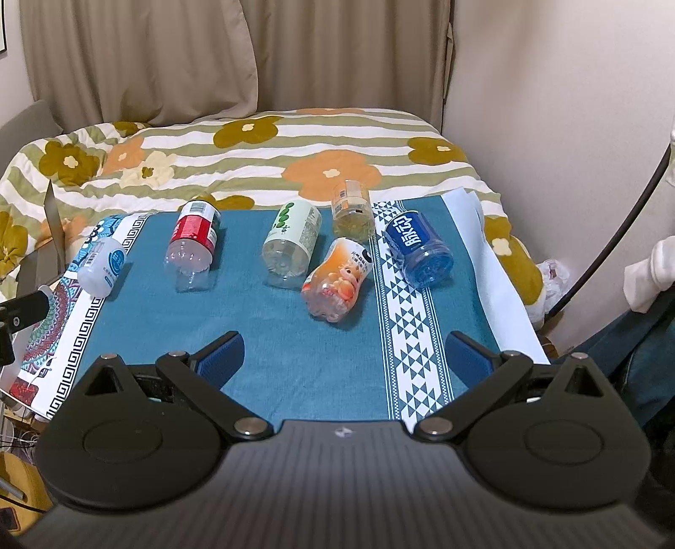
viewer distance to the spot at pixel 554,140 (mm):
633
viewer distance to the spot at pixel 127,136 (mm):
1054
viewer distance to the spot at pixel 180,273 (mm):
388
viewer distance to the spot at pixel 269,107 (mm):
1183
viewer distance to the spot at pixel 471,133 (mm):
1017
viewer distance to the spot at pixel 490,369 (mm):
90
